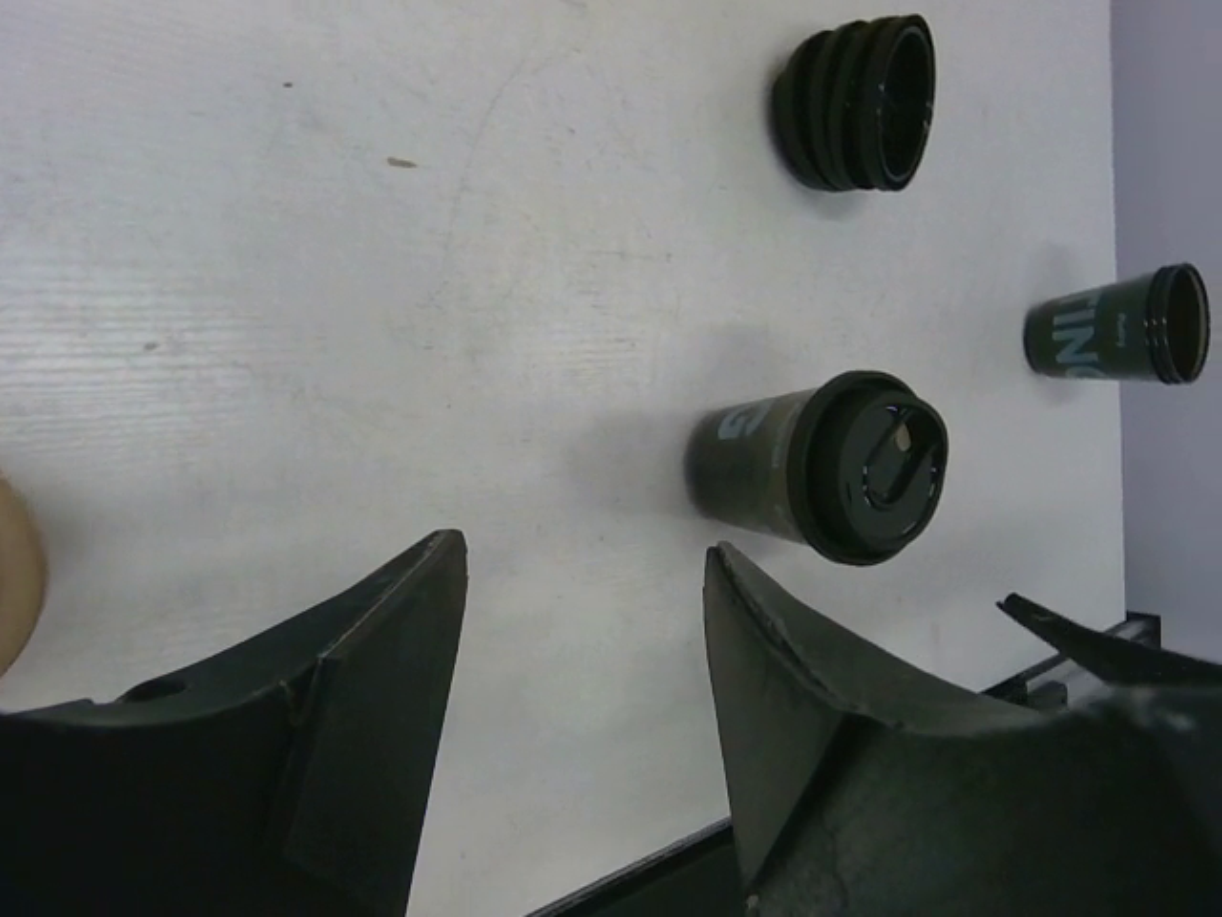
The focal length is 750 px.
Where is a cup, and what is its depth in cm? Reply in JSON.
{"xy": [1142, 325], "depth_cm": 53.0}
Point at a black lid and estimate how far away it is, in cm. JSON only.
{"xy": [867, 463], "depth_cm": 32.5}
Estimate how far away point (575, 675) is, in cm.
36.7
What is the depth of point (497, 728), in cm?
34.3
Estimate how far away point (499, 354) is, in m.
0.340
